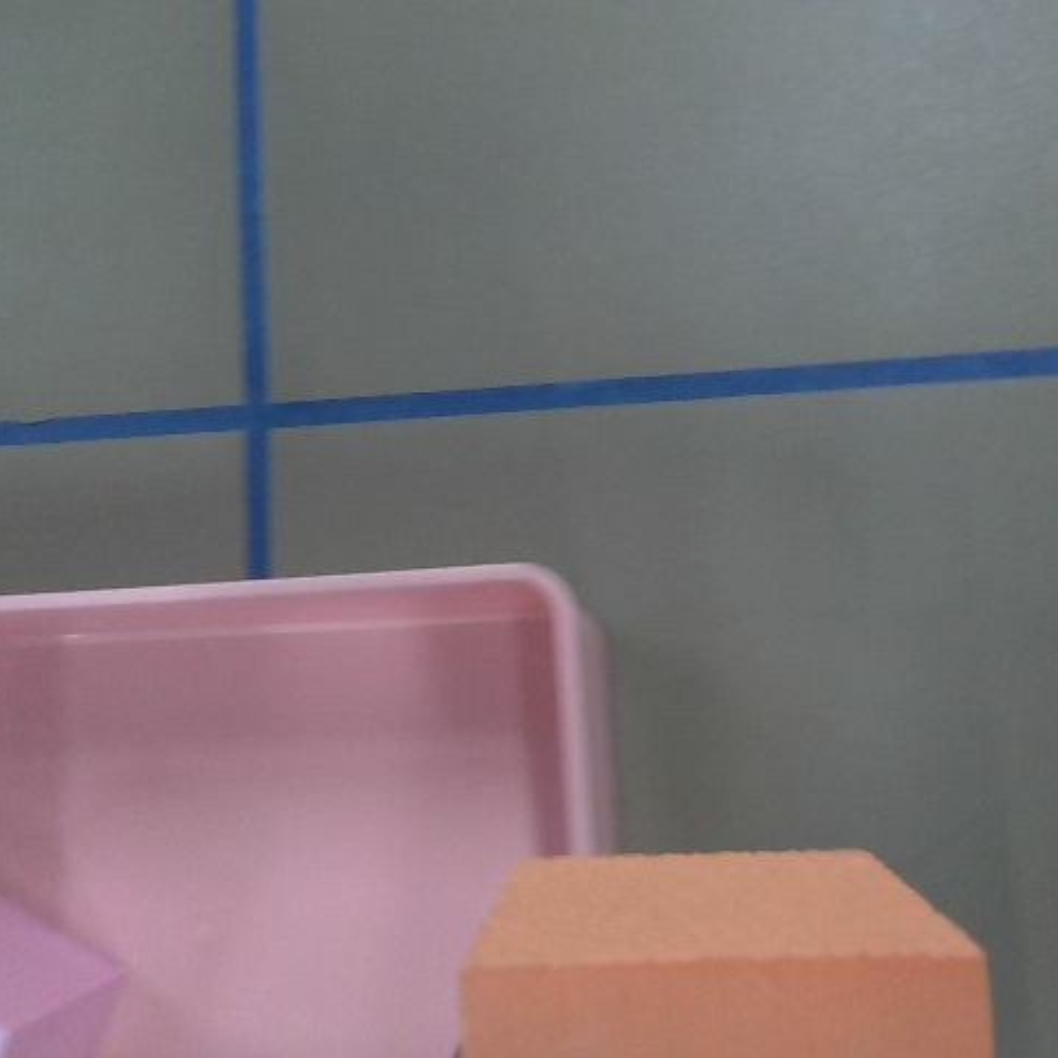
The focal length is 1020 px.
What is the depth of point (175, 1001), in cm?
37.1
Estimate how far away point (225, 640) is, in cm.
38.2
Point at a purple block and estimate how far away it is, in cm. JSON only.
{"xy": [9, 990], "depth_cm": 33.3}
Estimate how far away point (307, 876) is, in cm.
36.9
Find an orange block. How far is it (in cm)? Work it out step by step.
Position in the image: (724, 953)
Edges: (472, 954), (981, 954)
Apparent size = 981 - 472 = 509 px
Real size: about 6.0 cm
Distance = focal length * real size / apparent size = 1020 * 6.0 / 509 = 12.0 cm
